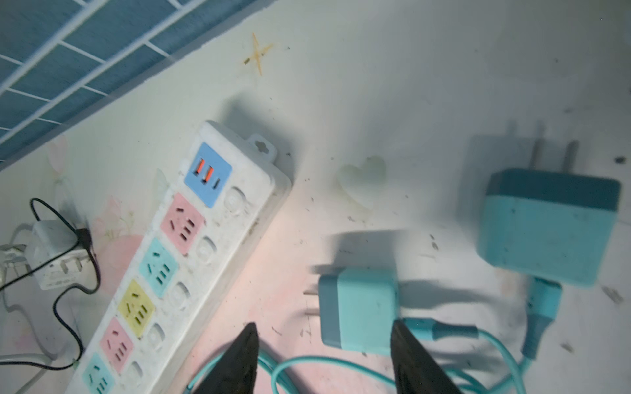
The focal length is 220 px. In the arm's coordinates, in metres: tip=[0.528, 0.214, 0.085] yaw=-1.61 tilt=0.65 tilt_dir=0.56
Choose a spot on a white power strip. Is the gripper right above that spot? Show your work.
White power strip: pixel (222, 203)
Going straight down, the gripper lands at: (344, 302)
Error right in the picture ≈ -0.079 m
Error up in the picture ≈ 0.055 m
Picture right, in the arm's axes = (cos(yaw), sin(yaw)) = (cos(-1.61), sin(-1.61)) = (-0.039, -0.999)
Picture up, in the arm's axes = (-sin(yaw), cos(yaw)) = (0.999, -0.039)
Move = error right × picture right + error up × picture up = -0.079 × (-0.039, -0.999) + 0.055 × (0.999, -0.039) = (0.058, 0.077) m
Goal = tip + move = (0.528, 0.214) + (0.058, 0.077) = (0.586, 0.291) m
Length of the move = √(0.058² + 0.077²) = 0.096 m
Lined up (within 0.02 m)? 0.096 ≥ 0.02, so no
